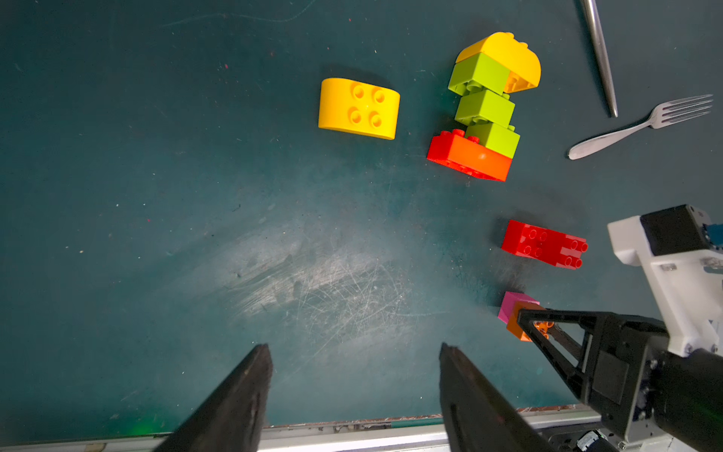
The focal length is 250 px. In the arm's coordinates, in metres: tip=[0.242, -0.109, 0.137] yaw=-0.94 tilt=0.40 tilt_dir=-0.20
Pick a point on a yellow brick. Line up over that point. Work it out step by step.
Yellow brick: pixel (357, 107)
Where the gripper would land: (312, 250)
Offset right in the picture ≈ 0.034 m
Offset up in the picture ≈ 0.105 m
Picture right, in the arm's axes = (cos(yaw), sin(yaw)) = (cos(-0.94), sin(-0.94)) = (0.590, -0.808)
Picture up, in the arm's axes = (-sin(yaw), cos(yaw)) = (0.808, 0.590)
Move = offset right × picture right + offset up × picture up = 0.034 × (0.590, -0.808) + 0.105 × (0.808, 0.590) = (0.105, 0.034) m
New position = tip + move = (0.242, -0.109) + (0.105, 0.034) = (0.347, -0.075) m
Distance to move = √(0.105² + 0.034²) = 0.110 m
Lined up already (within 0.02 m)? 0.110 ≥ 0.02, so no
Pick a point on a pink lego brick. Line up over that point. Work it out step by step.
Pink lego brick: pixel (513, 297)
Where the gripper would land: (312, 250)
Offset right in the picture ≈ 0.220 m
Offset up in the picture ≈ -0.072 m
Picture right, in the arm's axes = (cos(yaw), sin(yaw)) = (cos(-0.94), sin(-0.94)) = (0.590, -0.808)
Picture up, in the arm's axes = (-sin(yaw), cos(yaw)) = (0.808, 0.590)
Move = offset right × picture right + offset up × picture up = 0.220 × (0.590, -0.808) + (-0.072) × (0.808, 0.590) = (0.072, -0.220) m
New position = tip + move = (0.242, -0.109) + (0.072, -0.220) = (0.314, -0.329) m
Distance to move = √(0.072² + (-0.220)²) = 0.231 m
Lined up already (within 0.02 m)? 0.231 ≥ 0.02, so no
